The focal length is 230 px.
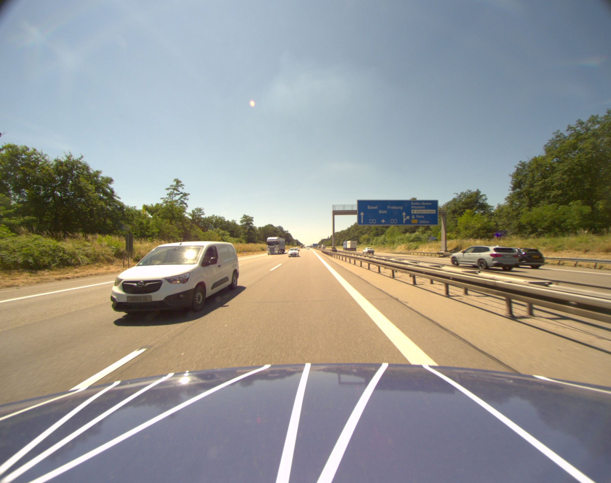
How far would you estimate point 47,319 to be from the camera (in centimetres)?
580

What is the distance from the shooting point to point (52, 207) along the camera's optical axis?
25818mm

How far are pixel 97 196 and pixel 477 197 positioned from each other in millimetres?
75585

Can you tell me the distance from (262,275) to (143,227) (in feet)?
105

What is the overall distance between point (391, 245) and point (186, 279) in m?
74.4

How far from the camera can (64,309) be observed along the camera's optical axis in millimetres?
6912

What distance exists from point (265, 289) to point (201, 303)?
11.1 feet

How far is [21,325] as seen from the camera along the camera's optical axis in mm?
5452

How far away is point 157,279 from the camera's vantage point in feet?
17.2

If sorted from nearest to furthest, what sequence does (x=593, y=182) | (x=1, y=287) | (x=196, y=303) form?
(x=196, y=303), (x=1, y=287), (x=593, y=182)

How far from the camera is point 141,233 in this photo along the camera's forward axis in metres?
37.0

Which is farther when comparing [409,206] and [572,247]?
[409,206]

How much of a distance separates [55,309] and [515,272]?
2255cm

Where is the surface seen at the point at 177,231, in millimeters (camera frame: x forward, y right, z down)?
(40630, -22487, -1727)

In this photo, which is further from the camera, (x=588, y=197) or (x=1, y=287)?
(x=588, y=197)

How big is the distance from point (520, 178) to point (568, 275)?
1030 inches

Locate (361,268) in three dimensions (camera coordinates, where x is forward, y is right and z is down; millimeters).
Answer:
(16234, 4025, 1922)

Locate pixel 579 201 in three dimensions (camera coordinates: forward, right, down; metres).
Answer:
(25.17, 30.50, -4.41)

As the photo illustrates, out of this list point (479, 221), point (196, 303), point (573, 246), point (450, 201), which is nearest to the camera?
point (196, 303)

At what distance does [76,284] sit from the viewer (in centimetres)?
1223

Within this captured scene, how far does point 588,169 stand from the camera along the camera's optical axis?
27.9 meters

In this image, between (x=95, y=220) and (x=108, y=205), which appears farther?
(x=108, y=205)

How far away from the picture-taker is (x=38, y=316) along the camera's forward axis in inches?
245
